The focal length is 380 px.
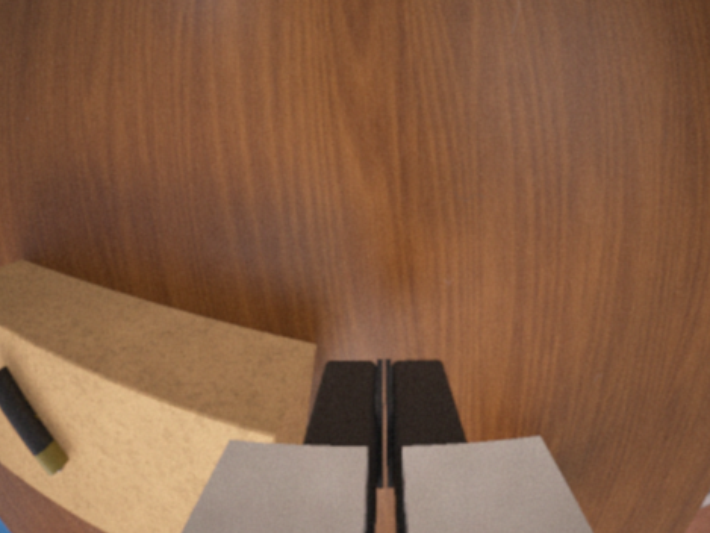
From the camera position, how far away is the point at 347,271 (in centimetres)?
15.1

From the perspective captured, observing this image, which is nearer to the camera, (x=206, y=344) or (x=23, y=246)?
(x=206, y=344)

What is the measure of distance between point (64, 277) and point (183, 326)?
88 mm

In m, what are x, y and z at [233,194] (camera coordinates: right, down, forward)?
(-0.049, -0.029, 0.148)

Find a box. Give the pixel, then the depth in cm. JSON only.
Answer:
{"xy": [124, 394], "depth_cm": 10.7}

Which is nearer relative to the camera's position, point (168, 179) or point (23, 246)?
point (168, 179)

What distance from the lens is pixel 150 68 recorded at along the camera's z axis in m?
0.14

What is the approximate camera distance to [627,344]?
144 mm

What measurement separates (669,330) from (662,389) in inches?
1.41

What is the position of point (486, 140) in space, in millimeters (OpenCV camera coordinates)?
(48, -47, 131)

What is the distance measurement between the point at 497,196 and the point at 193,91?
5.11 inches

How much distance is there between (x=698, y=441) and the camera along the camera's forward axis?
15.3cm

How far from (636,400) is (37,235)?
0.34 metres

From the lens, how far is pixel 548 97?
4.83 inches

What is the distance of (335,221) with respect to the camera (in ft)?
0.48

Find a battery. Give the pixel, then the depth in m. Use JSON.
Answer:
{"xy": [26, 421], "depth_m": 0.111}

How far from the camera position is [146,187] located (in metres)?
0.15

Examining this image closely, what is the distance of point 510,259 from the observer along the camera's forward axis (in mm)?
141

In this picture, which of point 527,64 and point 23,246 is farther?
point 23,246
